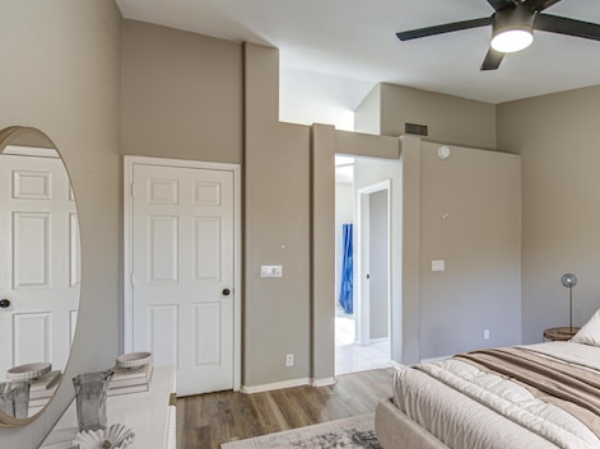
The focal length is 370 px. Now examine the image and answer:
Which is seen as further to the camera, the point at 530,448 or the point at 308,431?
the point at 308,431

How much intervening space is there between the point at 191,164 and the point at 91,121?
105cm

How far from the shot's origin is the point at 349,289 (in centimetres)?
711

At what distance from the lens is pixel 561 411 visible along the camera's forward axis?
5.31 feet

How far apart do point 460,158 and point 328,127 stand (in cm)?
171

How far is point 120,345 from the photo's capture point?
10.7 ft

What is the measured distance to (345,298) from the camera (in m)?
7.14

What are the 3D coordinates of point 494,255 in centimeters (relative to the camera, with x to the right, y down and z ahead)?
(241, 38, 429)

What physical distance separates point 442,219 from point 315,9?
2566 millimetres

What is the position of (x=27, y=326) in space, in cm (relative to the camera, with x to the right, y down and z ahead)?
(-99, 38, 147)

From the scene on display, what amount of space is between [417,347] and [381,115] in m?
2.67

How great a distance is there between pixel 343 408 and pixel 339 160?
3685mm

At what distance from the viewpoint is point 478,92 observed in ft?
14.0

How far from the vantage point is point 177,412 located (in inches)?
125

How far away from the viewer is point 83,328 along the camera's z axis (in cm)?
225

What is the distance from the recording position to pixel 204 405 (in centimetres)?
327

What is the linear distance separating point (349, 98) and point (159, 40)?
2.21 metres

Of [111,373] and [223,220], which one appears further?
[223,220]

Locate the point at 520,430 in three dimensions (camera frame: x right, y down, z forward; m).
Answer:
(1.00, 0.93, 1.55)

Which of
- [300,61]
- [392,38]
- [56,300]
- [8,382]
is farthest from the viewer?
[300,61]

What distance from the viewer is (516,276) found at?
434 centimetres

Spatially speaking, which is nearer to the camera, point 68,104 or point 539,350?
point 68,104

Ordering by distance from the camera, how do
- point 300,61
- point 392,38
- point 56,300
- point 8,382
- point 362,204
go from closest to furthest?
point 8,382 < point 56,300 < point 392,38 < point 300,61 < point 362,204
